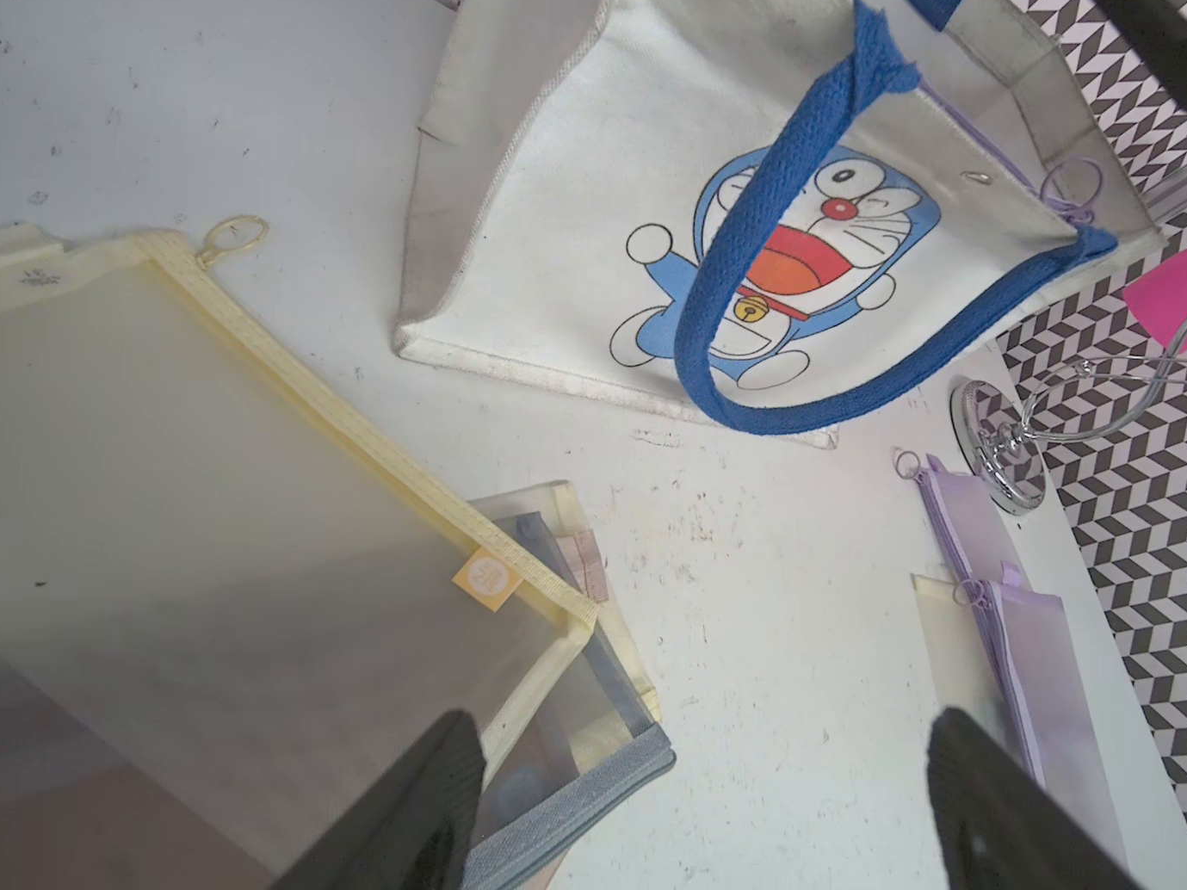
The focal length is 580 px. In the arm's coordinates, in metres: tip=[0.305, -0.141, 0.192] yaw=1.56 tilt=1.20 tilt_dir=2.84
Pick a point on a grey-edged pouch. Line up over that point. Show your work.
Grey-edged pouch: pixel (580, 788)
Spot straight below the gripper: (369, 790)
Offset right in the image ≈ 0.066 m
Offset up in the image ≈ 0.001 m
Image right, in the arm's axes = (cos(yaw), sin(yaw)) = (cos(1.56), sin(1.56)) = (0.011, 1.000)
Image up, in the arm's axes = (-sin(yaw), cos(yaw)) = (-1.000, 0.011)
Move = offset right · image right + offset up · image up = 0.066 · (0.011, 1.000) + 0.001 · (-1.000, 0.011) = (0.000, 0.066) m
Target = tip + move = (0.305, -0.141) + (0.000, 0.066) = (0.305, -0.075) m
Length of the move = √(0.000² + 0.066²) = 0.066 m
Lined up to begin with (within 0.02 m)? 0.066 ≥ 0.02, so no
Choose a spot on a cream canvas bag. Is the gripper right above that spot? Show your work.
Cream canvas bag: pixel (608, 169)
Spot straight below the gripper: (369, 790)
Offset right in the image ≈ 0.004 m
Offset up in the image ≈ 0.193 m
Image right, in the arm's axes = (cos(yaw), sin(yaw)) = (cos(1.56), sin(1.56)) = (0.011, 1.000)
Image up, in the arm's axes = (-sin(yaw), cos(yaw)) = (-1.000, 0.011)
Move = offset right · image right + offset up · image up = 0.004 · (0.011, 1.000) + 0.193 · (-1.000, 0.011) = (-0.193, 0.006) m
Target = tip + move = (0.305, -0.141) + (-0.193, 0.006) = (0.112, -0.135) m
Length of the move = √((-0.193)² + 0.006²) = 0.193 m
Lined up (within 0.02 m)? 0.193 ≥ 0.02, so no
